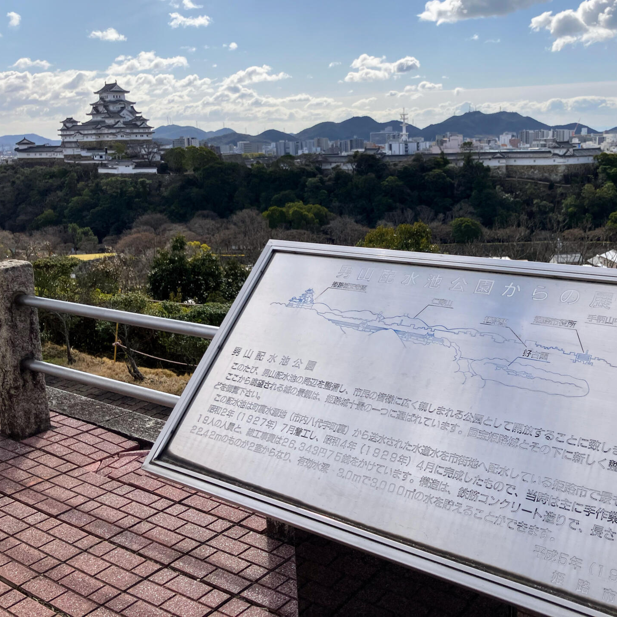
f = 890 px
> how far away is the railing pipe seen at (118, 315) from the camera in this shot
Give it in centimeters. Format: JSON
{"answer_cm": 373.1}
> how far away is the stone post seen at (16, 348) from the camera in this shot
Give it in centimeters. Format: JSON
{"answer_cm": 413.7}
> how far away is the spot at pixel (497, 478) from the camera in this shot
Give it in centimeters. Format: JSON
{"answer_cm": 254.4}
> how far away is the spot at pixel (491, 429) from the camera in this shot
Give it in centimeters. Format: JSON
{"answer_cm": 261.4}
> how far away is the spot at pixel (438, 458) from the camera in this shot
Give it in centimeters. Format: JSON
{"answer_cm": 262.8}
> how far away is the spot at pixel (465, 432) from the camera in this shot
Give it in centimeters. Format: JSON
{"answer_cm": 263.5}
